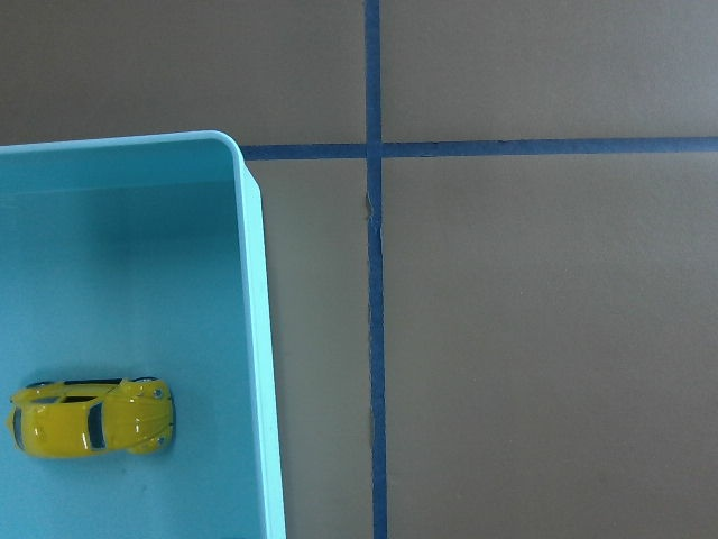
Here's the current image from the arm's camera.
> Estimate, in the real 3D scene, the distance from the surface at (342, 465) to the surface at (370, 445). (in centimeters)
They're about 2.5 cm apart.
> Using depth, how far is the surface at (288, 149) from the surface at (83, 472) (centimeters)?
Best guess: 26.5 cm.
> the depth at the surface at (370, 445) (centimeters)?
It's about 36.6 cm away.
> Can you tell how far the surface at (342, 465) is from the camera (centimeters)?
Around 36.7 cm.
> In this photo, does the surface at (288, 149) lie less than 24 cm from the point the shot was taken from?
no
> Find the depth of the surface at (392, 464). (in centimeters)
The depth is 36.7 cm.
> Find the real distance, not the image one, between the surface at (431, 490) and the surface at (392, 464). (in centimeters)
About 3.4 cm.
